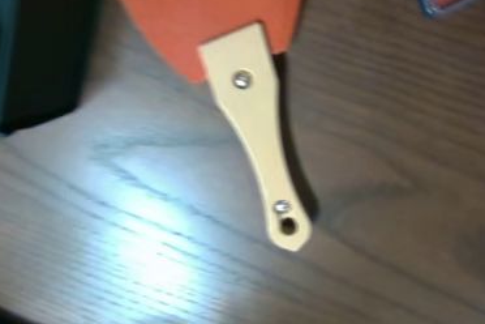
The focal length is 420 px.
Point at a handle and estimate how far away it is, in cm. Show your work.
Location: (235, 55)
Edges: (229, 34), (297, 248)
Size in pixels = √((297 - 229)² + (248 - 34)²) = 225 px
True size ≈ 12.7 cm
Depth = focal length × true size / size in pixels = 420 × 12.7 / 225 = 23.7 cm
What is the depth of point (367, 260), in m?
0.266
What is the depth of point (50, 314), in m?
0.335
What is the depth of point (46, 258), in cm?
31.4
